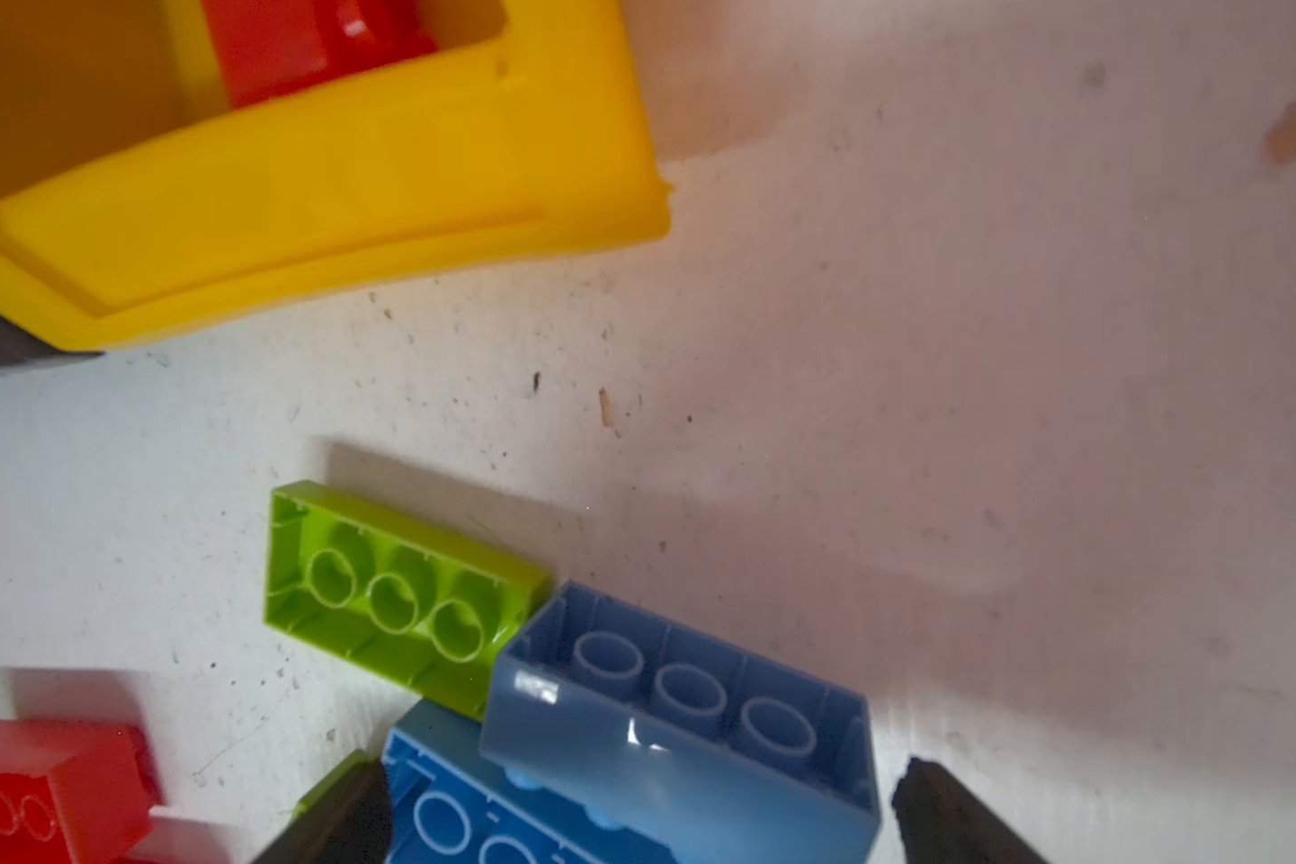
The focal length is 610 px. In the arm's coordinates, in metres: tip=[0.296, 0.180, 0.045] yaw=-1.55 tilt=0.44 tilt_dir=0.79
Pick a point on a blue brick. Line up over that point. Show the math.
Blue brick: at (704, 748)
Going straight down, the gripper lands at: (641, 772)
Offset right in the picture ≈ 0.011 m
Offset up in the picture ≈ 0.006 m
Picture right, in the arm's axes = (cos(yaw), sin(yaw)) = (cos(-1.55), sin(-1.55)) = (0.021, -1.000)
Picture up, in the arm's axes = (-sin(yaw), cos(yaw)) = (1.000, 0.021)
Move = offset right * picture right + offset up * picture up = 0.011 * (0.021, -1.000) + 0.006 * (1.000, 0.021) = (0.006, -0.011) m
New position = tip + move = (0.296, 0.180) + (0.006, -0.011) = (0.302, 0.169) m
Length of the move = sqrt(0.006^2 + (-0.011)^2) = 0.013 m
Already lined up (within 0.02 m)? 0.013 < 0.02, so yes
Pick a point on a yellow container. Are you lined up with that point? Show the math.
Yellow container: at (27, 137)
Going straight down, the gripper lands at: (641, 772)
Offset right in the picture ≈ -0.106 m
Offset up in the picture ≈ 0.098 m
Picture right, in the arm's axes = (cos(yaw), sin(yaw)) = (cos(-1.55), sin(-1.55)) = (0.021, -1.000)
Picture up, in the arm's axes = (-sin(yaw), cos(yaw)) = (1.000, 0.021)
Move = offset right * picture right + offset up * picture up = -0.106 * (0.021, -1.000) + 0.098 * (1.000, 0.021) = (0.096, 0.108) m
New position = tip + move = (0.296, 0.180) + (0.096, 0.108) = (0.392, 0.288) m
Length of the move = sqrt(0.096^2 + 0.108^2) = 0.144 m
Lined up (within 0.02 m)? 0.144 >= 0.02, so no
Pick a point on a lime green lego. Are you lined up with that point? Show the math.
Lime green lego: at (387, 591)
Going straight down, the gripper lands at: (641, 772)
Offset right in the picture ≈ -0.065 m
Offset up in the picture ≈ 0.014 m
Picture right, in the arm's axes = (cos(yaw), sin(yaw)) = (cos(-1.55), sin(-1.55)) = (0.021, -1.000)
Picture up, in the arm's axes = (-sin(yaw), cos(yaw)) = (1.000, 0.021)
Move = offset right * picture right + offset up * picture up = -0.065 * (0.021, -1.000) + 0.014 * (1.000, 0.021) = (0.013, 0.065) m
New position = tip + move = (0.296, 0.180) + (0.013, 0.065) = (0.309, 0.245) m
Length of the move = sqrt(0.013^2 + 0.065^2) = 0.066 m
Lined up (within 0.02 m)? 0.066 >= 0.02, so no
